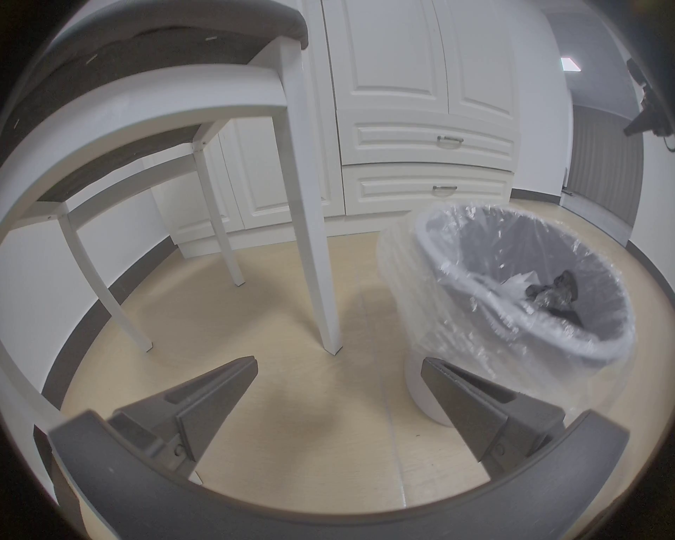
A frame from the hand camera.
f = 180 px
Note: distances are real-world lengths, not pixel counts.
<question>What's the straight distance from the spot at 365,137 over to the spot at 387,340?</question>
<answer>about 59 centimeters</answer>
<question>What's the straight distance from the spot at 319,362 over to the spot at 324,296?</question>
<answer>about 15 centimeters</answer>
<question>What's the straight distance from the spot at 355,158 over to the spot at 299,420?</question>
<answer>about 69 centimeters</answer>
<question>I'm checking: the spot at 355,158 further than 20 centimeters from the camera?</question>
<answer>yes</answer>
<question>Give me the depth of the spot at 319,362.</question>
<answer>about 30 centimeters</answer>
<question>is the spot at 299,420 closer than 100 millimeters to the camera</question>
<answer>no</answer>
